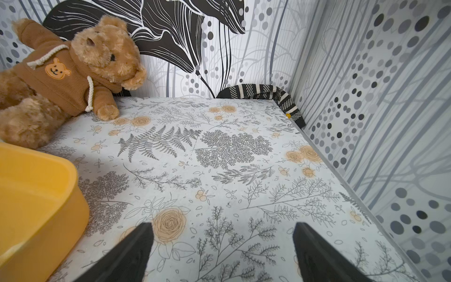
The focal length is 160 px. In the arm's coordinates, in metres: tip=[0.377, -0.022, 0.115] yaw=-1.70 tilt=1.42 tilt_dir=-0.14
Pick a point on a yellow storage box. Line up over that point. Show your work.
Yellow storage box: at (58, 208)
Going straight down, the gripper lands: below the picture
Gap right in the picture ≈ -0.137 m
Gap up in the picture ≈ 0.028 m
Picture right, in the arm's axes = (cos(yaw), sin(yaw)) = (cos(-1.70), sin(-1.70)) = (-0.129, -0.992)
Picture up, in the arm's axes = (-sin(yaw), cos(yaw)) = (0.992, -0.129)
Move = gap right × picture right + gap up × picture up = -0.137 × (-0.129, -0.992) + 0.028 × (0.992, -0.129) = (0.045, 0.132) m
Goal = tip + move = (0.377, -0.022) + (0.045, 0.132) = (0.422, 0.110) m
Distance to move = √(0.045² + 0.132²) = 0.139 m
Already lined up (within 0.02 m)? 0.139 ≥ 0.02, so no
